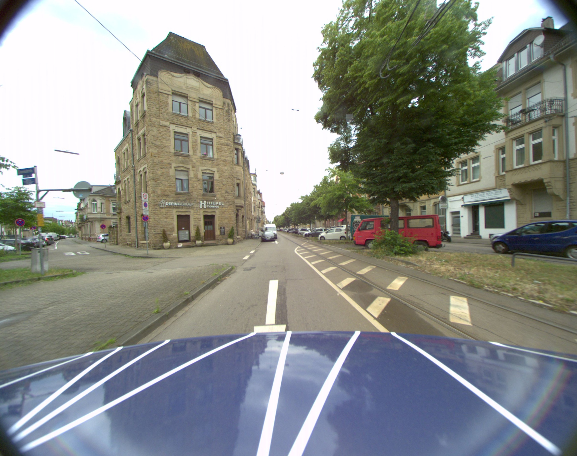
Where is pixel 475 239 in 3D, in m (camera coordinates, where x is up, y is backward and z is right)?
(-0.80, -17.81, 16.34)

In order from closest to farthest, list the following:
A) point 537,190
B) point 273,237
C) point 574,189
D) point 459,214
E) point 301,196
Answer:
point 574,189, point 537,190, point 459,214, point 273,237, point 301,196

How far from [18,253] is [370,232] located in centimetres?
2589

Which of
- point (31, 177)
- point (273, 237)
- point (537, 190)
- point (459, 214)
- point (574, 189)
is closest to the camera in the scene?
point (31, 177)

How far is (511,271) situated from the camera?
5884 mm

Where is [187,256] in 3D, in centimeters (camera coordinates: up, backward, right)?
(-185, -1439, -722)

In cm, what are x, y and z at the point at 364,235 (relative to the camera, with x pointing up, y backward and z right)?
(-29, -1196, 439)

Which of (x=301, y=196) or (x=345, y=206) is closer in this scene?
(x=345, y=206)

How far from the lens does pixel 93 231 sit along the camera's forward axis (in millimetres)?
44665

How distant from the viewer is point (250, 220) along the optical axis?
36.4 metres

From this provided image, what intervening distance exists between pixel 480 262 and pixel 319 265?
232 inches

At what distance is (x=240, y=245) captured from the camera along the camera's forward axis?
69.7ft

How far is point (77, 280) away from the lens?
7.25 metres

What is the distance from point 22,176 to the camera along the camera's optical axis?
21.1 feet

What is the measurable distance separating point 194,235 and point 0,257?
42.4 ft

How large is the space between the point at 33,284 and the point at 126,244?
65.2ft

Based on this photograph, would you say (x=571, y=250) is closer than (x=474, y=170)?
Yes

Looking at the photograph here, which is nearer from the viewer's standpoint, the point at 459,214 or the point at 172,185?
the point at 172,185

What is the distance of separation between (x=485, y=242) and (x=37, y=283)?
83.0 feet

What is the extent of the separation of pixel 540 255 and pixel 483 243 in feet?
28.3

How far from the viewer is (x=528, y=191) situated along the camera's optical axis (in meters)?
14.4

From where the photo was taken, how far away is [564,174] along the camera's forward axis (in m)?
12.5

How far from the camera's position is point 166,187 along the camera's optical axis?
17844 mm
